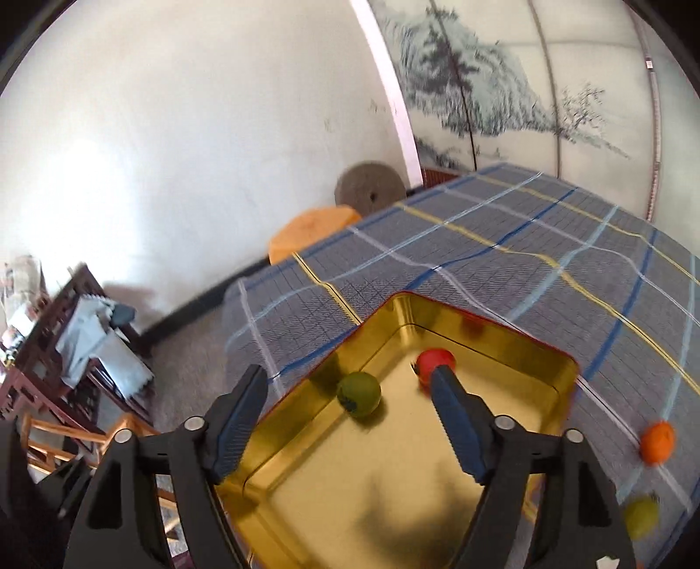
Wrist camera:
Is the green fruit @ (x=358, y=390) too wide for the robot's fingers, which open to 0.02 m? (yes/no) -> Yes
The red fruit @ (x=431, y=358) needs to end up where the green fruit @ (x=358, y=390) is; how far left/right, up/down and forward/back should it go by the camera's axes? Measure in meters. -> Left: 0.058 m; down: 0.022 m; back: 0.007 m
